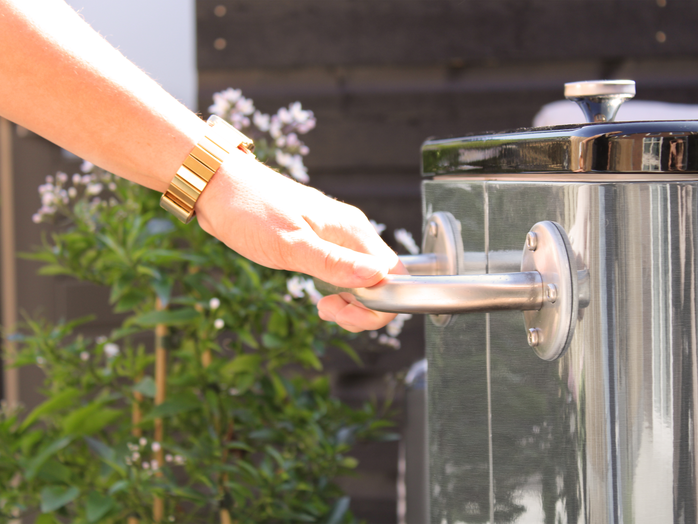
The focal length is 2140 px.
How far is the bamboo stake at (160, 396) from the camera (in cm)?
219.5
